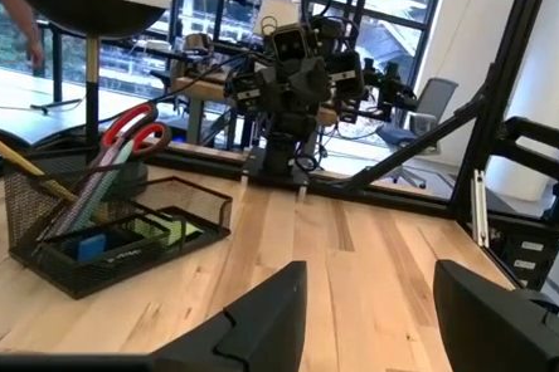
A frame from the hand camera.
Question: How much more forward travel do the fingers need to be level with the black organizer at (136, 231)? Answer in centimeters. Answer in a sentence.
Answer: To be level with the black organizer at (136, 231), the gripper must still advance 31 cm.

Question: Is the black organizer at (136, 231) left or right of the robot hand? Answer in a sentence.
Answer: To bring the tool in line with the black organizer at (136, 231), nudge it left.

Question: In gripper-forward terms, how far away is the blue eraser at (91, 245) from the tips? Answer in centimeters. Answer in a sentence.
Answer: The along-axis distance from the fingertips to the blue eraser at (91, 245) works out to 25 cm.

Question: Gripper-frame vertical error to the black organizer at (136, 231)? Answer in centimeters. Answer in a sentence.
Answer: In the end effector's frame, the vertical correction needed to align with the black organizer at (136, 231) is 12 cm down.

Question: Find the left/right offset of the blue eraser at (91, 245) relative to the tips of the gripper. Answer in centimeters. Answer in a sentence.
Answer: The lateral move that lines the hand up with the blue eraser at (91, 245) is 25 cm to the left.

